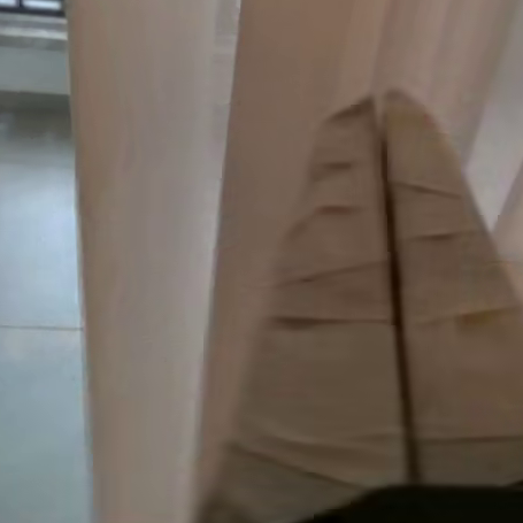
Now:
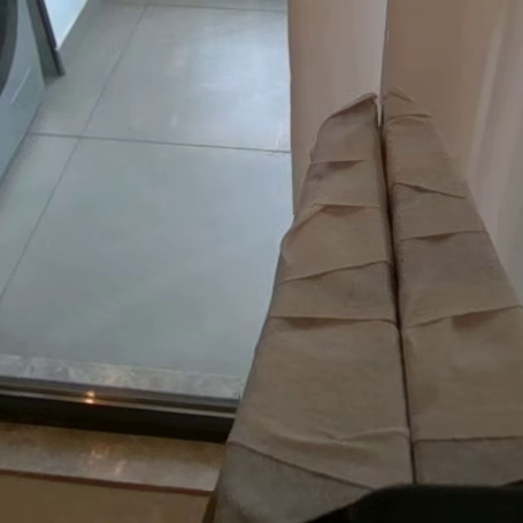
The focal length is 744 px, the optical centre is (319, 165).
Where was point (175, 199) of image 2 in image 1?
out of view
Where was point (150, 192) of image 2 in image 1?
out of view
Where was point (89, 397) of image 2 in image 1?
out of view
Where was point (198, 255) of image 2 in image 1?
out of view
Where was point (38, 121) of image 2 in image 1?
out of view
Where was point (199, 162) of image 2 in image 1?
out of view
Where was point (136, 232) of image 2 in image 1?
out of view
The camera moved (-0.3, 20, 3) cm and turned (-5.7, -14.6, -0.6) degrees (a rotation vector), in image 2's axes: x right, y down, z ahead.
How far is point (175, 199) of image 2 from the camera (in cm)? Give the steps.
Same point in image 1: out of view, so can't triangulate
Estimated depth ≈ 148.4 cm
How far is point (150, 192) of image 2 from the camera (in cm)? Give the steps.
Same point in image 1: out of view, so can't triangulate
Estimated depth ≈ 149.5 cm
